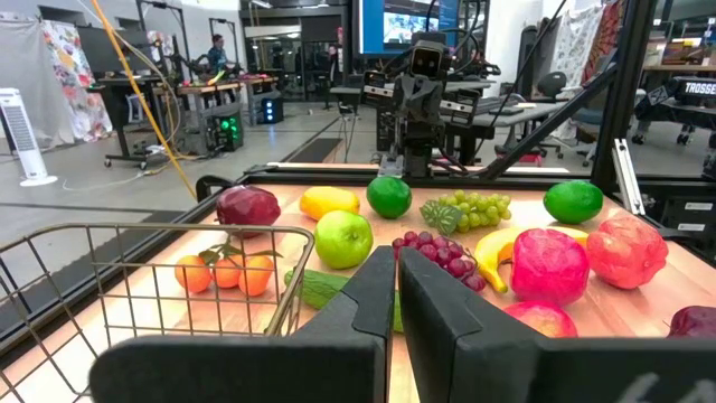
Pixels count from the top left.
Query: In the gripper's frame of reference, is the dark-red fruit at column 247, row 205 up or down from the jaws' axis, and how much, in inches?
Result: In the tool frame, the vertical correction needed to align with the dark-red fruit at column 247, row 205 is 4.8 inches down.
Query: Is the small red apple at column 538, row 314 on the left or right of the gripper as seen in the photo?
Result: From what I can see, right.
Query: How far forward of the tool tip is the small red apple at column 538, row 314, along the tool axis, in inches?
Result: About 5.5 inches, forward only.
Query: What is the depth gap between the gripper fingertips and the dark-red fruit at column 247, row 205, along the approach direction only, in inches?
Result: Roughly 15.3 inches.
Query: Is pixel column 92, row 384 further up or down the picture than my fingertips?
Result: Pixel column 92, row 384 is further down in the picture.
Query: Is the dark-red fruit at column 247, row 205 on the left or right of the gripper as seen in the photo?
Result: I'm going with left.
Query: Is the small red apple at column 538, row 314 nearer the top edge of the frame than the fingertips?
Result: No.
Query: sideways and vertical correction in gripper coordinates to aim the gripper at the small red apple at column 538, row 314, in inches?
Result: It's 5.1 inches to the right and 4.8 inches down in the gripper's frame.
